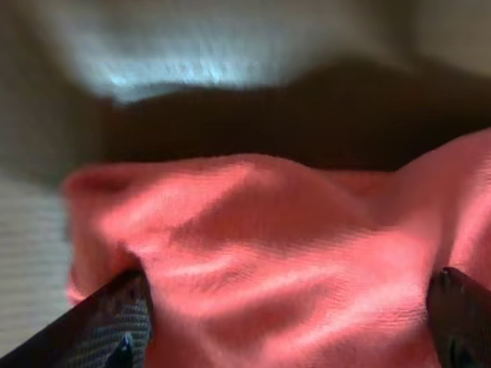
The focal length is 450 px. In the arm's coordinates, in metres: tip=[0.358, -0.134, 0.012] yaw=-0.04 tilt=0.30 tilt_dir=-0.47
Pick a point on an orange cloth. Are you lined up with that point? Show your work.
Orange cloth: at (253, 257)
Going straight down, the gripper lands at: (286, 289)
Offset right in the image ≈ -0.006 m
Offset up in the image ≈ 0.010 m
Image right, in the arm's axes = (cos(yaw), sin(yaw)) = (cos(-0.04), sin(-0.04)) = (0.999, -0.040)
Image up, in the arm's axes = (-sin(yaw), cos(yaw)) = (0.040, 0.999)
Move = offset right × image right + offset up × image up = -0.006 × (0.999, -0.040) + 0.010 × (0.040, 0.999) = (-0.006, 0.010) m
Target = tip + move = (0.358, -0.134) + (-0.006, 0.010) = (0.352, -0.124) m
Length of the move = √((-0.006)² + 0.010²) = 0.012 m
Lined up (within 0.02 m)? 0.012 < 0.02, so yes
